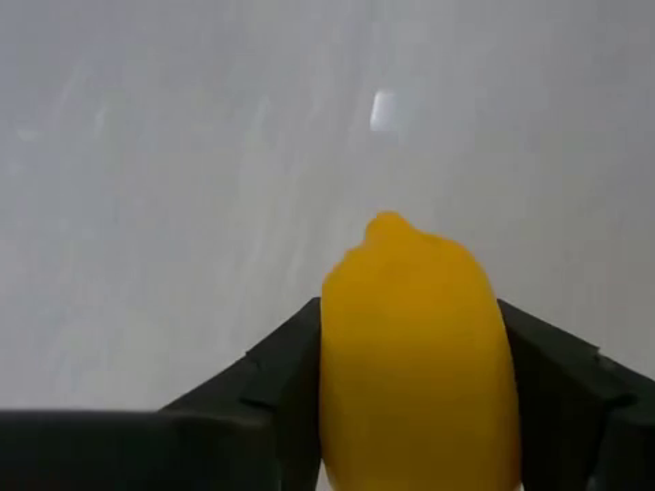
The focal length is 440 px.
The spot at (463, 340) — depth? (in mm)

79 millimetres from the camera.

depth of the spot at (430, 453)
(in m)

About 0.074 metres from the camera.

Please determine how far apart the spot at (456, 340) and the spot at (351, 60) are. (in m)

Best guess: 0.135 metres.

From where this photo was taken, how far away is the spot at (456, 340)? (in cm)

Maybe 7.9 centimetres.

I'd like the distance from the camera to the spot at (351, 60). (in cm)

Maybe 17.7 centimetres.

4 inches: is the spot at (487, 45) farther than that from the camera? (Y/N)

Y

